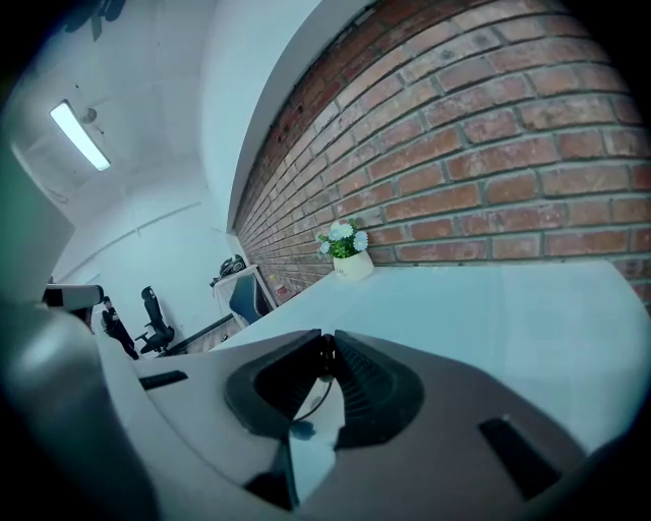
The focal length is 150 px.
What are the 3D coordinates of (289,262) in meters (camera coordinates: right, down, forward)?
(-0.255, 0.033, 1.042)

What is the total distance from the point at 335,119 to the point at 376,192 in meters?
0.255

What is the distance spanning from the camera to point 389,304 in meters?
0.310

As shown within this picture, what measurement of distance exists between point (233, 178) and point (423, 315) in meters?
1.141

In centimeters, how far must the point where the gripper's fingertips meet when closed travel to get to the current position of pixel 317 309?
30.8

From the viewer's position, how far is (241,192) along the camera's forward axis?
1.114 metres

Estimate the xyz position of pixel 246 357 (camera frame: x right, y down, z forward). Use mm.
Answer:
(-40, 50, 64)

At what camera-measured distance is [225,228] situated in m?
2.075

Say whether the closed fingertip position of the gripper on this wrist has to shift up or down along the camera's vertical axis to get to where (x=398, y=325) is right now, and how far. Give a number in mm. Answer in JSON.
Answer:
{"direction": "down", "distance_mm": 71}

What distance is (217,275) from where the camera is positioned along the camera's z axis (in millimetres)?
2381

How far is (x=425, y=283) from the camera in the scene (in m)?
0.313

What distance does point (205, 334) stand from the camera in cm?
224.0

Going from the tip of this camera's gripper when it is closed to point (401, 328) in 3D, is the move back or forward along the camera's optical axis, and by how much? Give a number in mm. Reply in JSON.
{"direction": "forward", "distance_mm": 138}

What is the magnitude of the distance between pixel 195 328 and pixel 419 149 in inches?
139.47

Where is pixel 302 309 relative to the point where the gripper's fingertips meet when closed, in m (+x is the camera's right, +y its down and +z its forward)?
(-0.061, 0.099, 0.322)

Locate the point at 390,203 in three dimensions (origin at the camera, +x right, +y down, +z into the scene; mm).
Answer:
(165, -140, 368)

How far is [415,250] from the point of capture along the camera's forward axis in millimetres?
370

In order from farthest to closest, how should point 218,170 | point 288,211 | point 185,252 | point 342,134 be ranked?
point 185,252 → point 218,170 → point 288,211 → point 342,134

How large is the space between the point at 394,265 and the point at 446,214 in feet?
0.676

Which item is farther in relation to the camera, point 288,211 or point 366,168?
point 288,211

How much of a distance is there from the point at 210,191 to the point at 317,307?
302.8 centimetres

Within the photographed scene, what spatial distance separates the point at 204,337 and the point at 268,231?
2.616m

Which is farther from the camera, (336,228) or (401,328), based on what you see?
(336,228)

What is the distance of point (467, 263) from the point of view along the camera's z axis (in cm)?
27.9

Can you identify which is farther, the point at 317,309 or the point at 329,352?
the point at 317,309

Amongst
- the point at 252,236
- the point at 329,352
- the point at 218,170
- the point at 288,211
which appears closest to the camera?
the point at 329,352

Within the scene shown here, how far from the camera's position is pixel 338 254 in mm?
427
